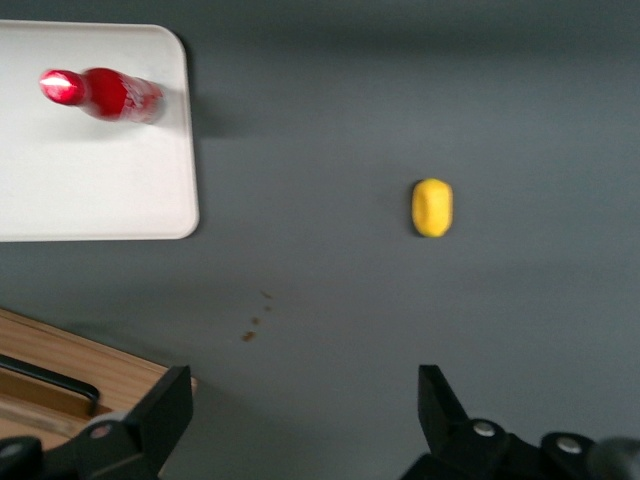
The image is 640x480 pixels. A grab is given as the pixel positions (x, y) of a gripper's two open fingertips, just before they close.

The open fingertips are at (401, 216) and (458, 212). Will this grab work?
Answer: Yes

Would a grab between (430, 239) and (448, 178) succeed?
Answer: Yes

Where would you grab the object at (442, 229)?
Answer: [[407, 211], [452, 200]]

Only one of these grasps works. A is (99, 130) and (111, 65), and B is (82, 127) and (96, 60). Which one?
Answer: B

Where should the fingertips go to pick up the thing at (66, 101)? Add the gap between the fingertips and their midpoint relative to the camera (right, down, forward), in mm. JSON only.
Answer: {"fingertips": [[80, 125], [90, 58]], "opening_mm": 59, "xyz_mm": [-215, -133, 343]}

